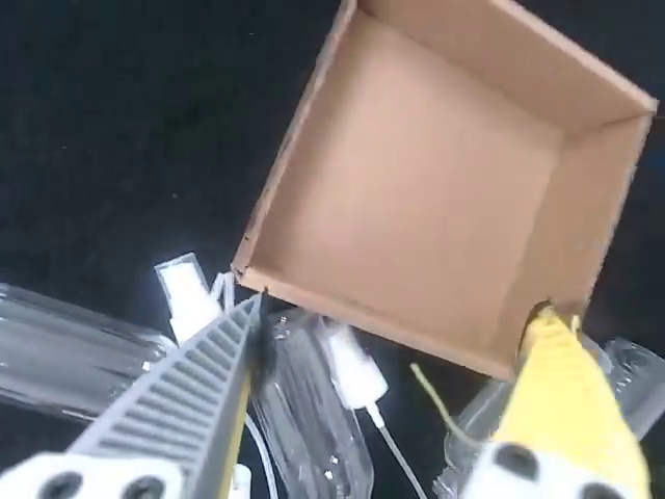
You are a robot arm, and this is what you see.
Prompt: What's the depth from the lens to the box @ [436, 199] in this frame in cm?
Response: 25.4 cm

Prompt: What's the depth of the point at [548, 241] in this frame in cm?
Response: 25.5 cm

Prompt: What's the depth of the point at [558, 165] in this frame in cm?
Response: 27.0 cm

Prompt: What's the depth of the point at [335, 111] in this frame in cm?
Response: 24.1 cm

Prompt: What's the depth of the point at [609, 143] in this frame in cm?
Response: 24.5 cm

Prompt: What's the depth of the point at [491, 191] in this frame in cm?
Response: 26.3 cm

